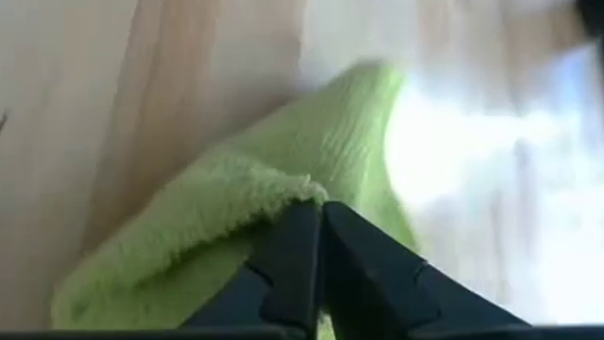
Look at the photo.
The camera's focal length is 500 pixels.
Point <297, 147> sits 123 millimetres from the camera.
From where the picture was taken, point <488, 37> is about 388 millimetres away.
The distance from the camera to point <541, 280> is 362 millimetres.
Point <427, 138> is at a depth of 282 millimetres.
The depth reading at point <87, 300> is 111 millimetres.
